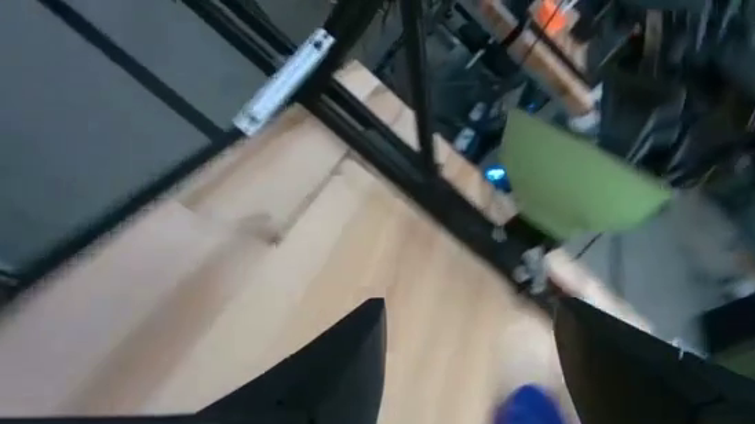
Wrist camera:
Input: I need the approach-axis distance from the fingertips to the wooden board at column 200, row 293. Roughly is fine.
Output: Approx. 25 centimeters.
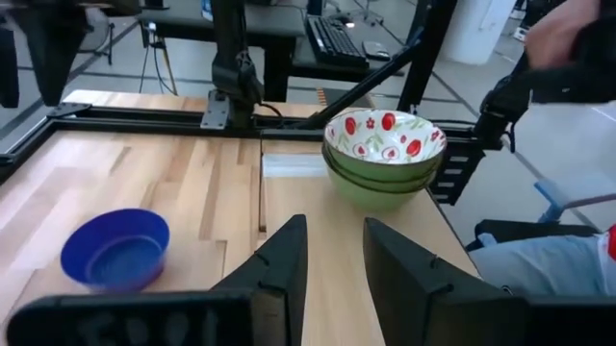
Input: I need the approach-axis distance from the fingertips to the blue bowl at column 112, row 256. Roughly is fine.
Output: Approx. 26 centimeters.
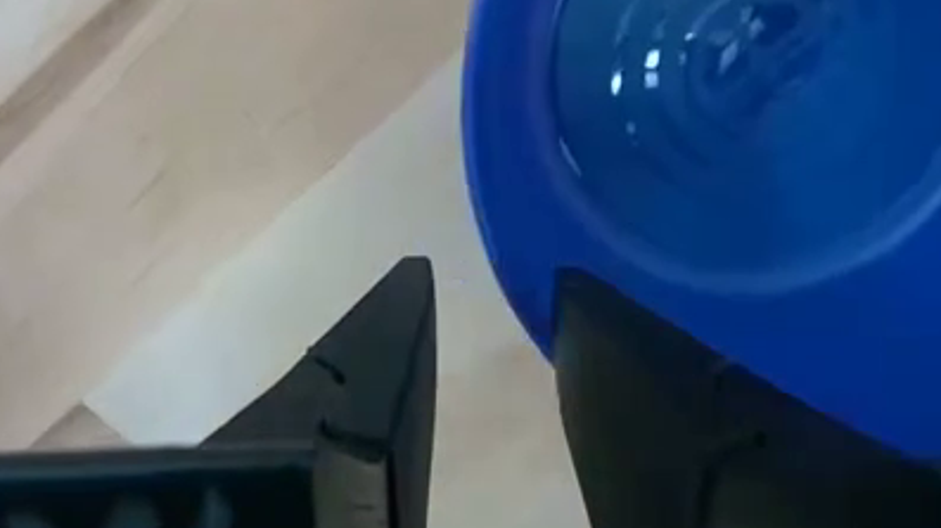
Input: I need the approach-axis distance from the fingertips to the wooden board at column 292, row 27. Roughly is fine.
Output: Approx. 5 centimeters.
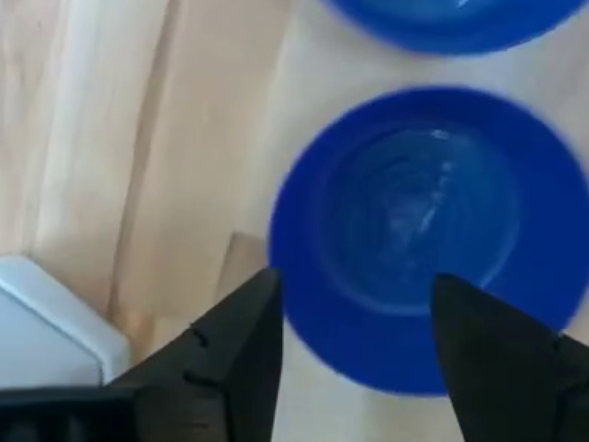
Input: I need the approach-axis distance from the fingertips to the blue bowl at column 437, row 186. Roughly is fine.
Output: Approx. 10 centimeters.
